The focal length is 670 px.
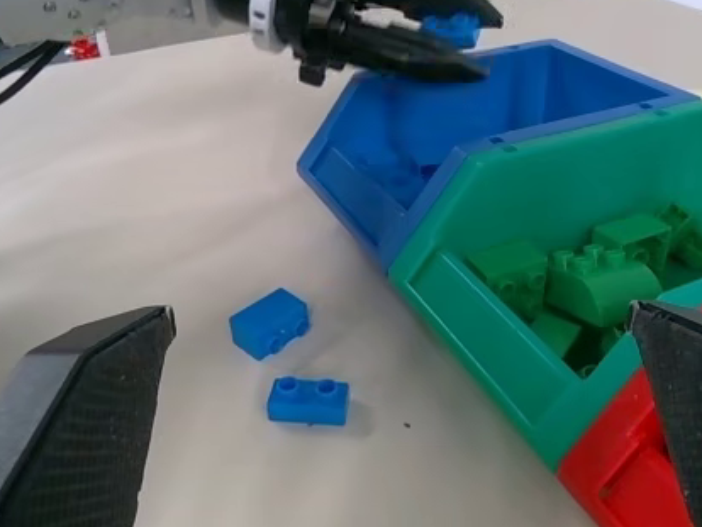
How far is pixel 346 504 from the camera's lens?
0.779 ft

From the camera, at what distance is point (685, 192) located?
1.099ft

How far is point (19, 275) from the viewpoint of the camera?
14.32 inches

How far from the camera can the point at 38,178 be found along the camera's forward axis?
0.46 meters

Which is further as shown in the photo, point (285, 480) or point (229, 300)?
point (229, 300)

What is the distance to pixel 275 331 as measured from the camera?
29.9 centimetres

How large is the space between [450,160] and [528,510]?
5.75 inches

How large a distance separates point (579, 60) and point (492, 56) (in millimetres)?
50

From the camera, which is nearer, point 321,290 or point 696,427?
point 696,427

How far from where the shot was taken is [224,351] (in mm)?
306

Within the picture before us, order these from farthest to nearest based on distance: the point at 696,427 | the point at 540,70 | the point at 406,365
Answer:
1. the point at 540,70
2. the point at 406,365
3. the point at 696,427

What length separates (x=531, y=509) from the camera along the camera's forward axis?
0.23 m

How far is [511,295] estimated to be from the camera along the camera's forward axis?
11.38 inches

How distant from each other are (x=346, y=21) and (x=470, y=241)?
0.12m

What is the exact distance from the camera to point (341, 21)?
324 millimetres

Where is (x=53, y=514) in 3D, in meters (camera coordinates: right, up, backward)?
(-0.029, -0.024, -0.065)

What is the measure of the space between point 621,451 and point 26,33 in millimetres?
307

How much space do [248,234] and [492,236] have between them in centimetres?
14.8

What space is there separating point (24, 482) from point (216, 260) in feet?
1.01

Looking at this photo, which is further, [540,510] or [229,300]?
[229,300]

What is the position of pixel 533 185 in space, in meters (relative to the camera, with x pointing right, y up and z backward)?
(0.081, 0.035, -0.296)

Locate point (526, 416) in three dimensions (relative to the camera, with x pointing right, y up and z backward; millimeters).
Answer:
(61, -53, -229)

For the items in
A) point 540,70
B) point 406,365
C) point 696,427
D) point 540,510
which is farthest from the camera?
point 540,70
